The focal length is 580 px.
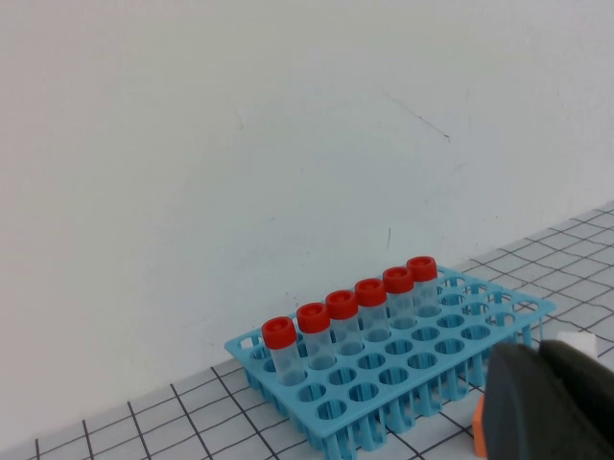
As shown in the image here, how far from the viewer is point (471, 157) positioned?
79.0 cm

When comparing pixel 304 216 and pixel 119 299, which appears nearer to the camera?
pixel 119 299

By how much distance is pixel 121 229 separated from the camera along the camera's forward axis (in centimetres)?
60.8

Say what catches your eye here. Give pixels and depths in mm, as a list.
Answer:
- rack (384,384): 494 mm

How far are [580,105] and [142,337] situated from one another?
68.6 centimetres

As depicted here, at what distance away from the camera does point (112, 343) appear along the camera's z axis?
24.91 inches

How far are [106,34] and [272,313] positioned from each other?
1.168 feet

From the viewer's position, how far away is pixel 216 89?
0.62 meters

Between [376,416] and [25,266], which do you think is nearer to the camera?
[376,416]

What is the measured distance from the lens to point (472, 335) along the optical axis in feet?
1.83

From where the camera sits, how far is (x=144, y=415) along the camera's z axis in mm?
625

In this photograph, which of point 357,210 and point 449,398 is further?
point 357,210

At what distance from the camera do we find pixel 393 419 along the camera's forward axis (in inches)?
19.75

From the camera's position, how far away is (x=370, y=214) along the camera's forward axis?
738mm

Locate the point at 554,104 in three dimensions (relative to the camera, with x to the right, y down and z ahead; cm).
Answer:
(34.7, -18.6, 83.3)

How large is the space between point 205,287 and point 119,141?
18.6 cm

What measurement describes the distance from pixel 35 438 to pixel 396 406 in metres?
0.39

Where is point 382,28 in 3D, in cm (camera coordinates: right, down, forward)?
(8.6, -24.3, 68.6)
